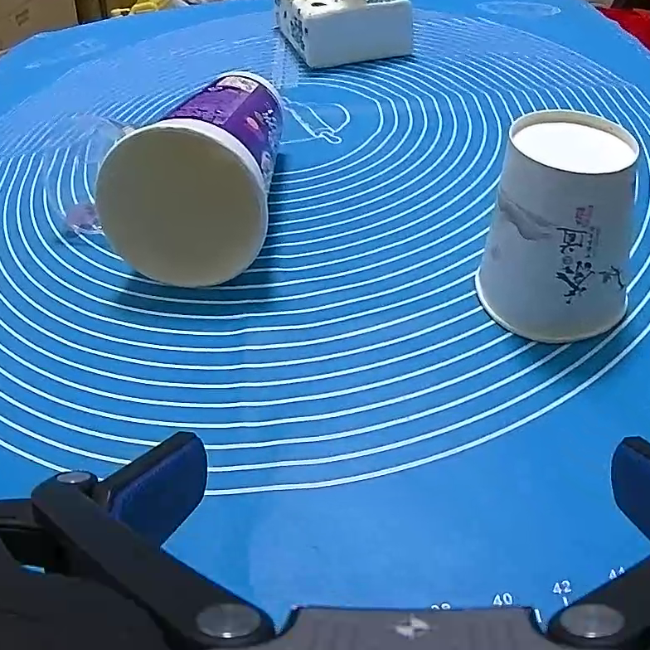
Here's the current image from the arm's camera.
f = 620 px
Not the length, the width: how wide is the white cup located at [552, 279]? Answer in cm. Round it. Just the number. 5
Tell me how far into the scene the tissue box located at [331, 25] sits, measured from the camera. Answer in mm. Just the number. 432
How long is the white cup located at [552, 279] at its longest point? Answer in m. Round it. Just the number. 0.09
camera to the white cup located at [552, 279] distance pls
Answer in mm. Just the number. 231
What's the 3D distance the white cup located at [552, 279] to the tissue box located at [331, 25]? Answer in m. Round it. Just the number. 0.30
